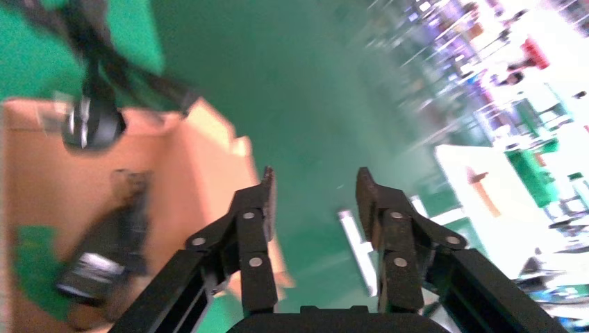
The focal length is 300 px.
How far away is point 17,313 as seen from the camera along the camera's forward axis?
27.1 centimetres

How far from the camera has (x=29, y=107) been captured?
1.070 feet

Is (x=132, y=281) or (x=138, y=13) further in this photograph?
(x=138, y=13)

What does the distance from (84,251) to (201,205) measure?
0.454ft

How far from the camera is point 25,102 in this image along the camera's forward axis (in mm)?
322

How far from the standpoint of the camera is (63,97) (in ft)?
1.216

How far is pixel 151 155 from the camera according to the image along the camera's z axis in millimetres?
427

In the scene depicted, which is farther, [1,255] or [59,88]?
[59,88]

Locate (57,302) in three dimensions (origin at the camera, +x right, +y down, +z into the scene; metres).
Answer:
(-0.235, 0.130, 0.294)

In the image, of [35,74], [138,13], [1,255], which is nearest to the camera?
[1,255]

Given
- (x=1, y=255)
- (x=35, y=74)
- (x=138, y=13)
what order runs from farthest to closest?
(x=138, y=13) > (x=35, y=74) > (x=1, y=255)

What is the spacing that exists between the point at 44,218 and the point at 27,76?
175 millimetres

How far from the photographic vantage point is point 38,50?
0.377 m

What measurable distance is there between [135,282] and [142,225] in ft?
0.223

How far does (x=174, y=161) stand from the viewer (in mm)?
436

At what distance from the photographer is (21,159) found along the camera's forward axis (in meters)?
0.325

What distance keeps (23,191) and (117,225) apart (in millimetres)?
95

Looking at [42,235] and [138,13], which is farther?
[138,13]

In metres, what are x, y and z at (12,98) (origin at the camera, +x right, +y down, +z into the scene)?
(-0.317, -0.079, 0.335)

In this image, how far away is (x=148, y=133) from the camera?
43.5cm

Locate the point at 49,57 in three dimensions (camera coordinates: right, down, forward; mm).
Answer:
(-315, -143, 382)

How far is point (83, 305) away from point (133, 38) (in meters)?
0.408

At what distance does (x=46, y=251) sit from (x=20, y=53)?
245 millimetres
